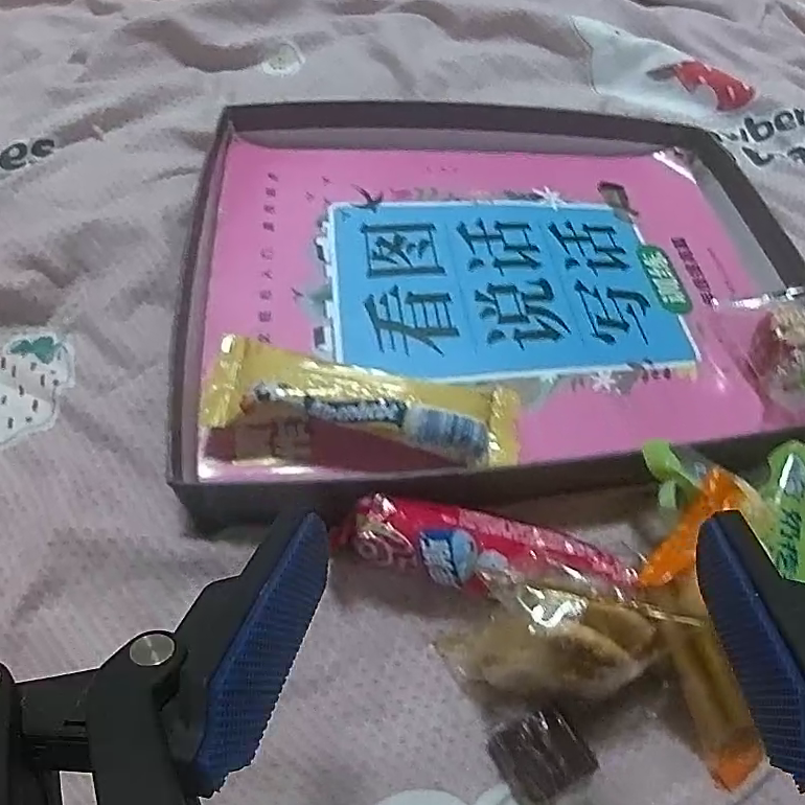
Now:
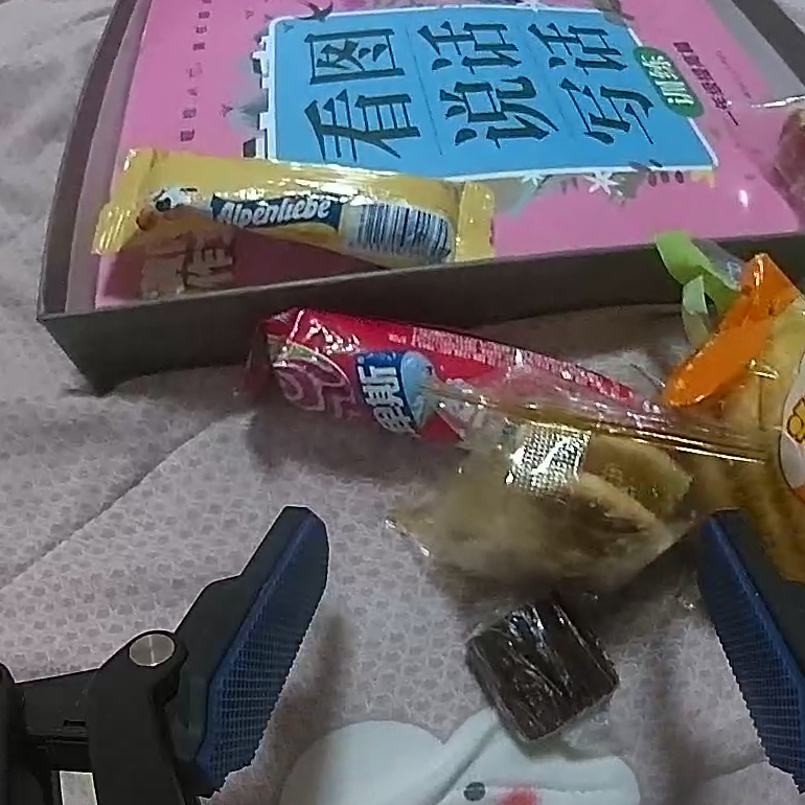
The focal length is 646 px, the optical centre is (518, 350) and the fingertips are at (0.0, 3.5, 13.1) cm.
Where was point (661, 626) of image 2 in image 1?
[631, 729]
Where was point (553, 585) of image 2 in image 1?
[554, 697]
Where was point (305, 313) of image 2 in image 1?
[380, 497]
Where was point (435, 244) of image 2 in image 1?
[475, 443]
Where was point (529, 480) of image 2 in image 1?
[543, 630]
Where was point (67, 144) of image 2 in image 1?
[170, 326]
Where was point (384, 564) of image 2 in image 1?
[429, 677]
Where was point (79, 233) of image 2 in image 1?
[187, 408]
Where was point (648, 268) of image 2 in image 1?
[635, 466]
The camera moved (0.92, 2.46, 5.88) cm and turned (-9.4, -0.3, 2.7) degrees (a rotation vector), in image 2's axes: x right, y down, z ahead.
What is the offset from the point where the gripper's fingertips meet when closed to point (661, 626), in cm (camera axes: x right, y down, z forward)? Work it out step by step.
In image 1: (631, 729)
Lens distortion: too large to triangulate
Depth ≈ 15.0 cm
Right of the camera ≈ 3.6 cm
Down from the camera ≈ 7.0 cm
Offset = (right, down, depth) - fingertips = (3.6, 7.0, 15.0) - (0.0, 3.5, 13.1) = (3.6, 3.5, 1.9) cm
Would closing now pinch that exact spot? no
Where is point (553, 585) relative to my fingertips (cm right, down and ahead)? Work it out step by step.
In image 1: (554, 697)
Lens distortion: too large to triangulate
Depth ≈ 13.9 cm
Right of the camera ≈ 0.8 cm
Down from the camera ≈ 5.3 cm
Offset = (right, down, depth) - fingertips = (0.8, 5.3, 13.9) - (0.0, 3.5, 13.1) = (0.8, 1.8, 0.8) cm
Would closing now pinch that exact spot? no
